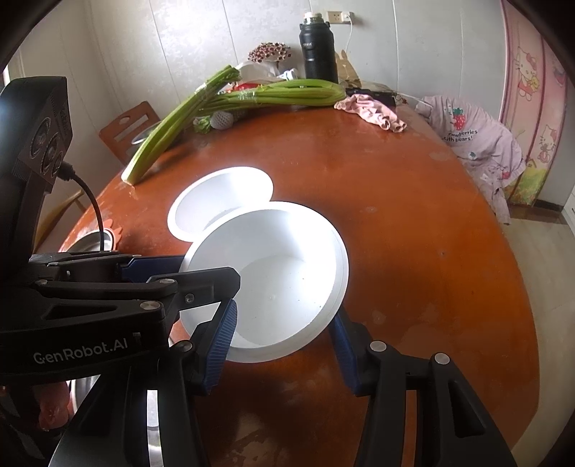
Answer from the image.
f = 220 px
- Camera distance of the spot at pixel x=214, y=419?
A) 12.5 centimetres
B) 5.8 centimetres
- A)
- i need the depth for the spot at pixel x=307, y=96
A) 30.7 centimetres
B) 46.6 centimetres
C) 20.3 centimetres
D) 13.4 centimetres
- B)
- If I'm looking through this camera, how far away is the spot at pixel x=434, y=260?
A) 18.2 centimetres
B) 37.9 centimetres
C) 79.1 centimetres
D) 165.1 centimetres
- A)
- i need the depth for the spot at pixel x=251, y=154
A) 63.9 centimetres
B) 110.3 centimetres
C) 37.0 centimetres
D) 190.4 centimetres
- C)
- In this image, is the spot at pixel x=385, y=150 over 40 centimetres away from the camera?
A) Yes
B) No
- B)
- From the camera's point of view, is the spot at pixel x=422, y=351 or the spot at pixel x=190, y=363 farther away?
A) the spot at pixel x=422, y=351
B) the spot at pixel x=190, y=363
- A)
